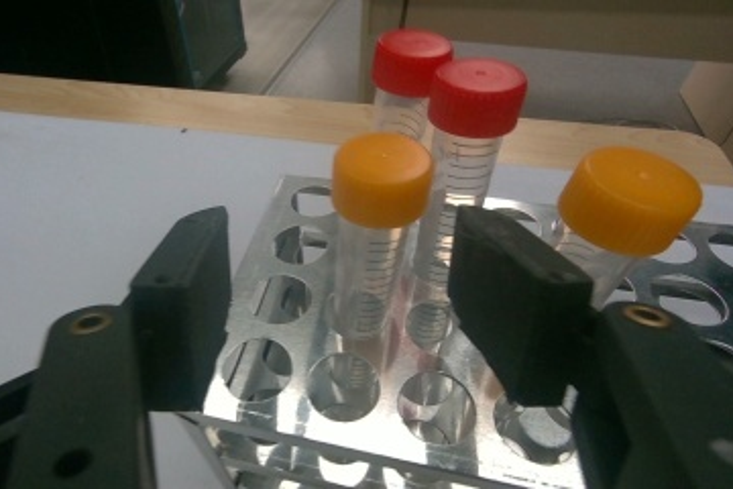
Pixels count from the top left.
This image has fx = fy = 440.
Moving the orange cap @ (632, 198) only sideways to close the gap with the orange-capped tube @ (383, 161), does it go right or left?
Left
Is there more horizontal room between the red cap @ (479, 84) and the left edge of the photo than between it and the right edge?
Yes
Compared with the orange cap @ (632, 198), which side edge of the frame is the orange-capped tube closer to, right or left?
Left
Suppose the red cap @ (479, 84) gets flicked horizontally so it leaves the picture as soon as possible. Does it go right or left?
Right
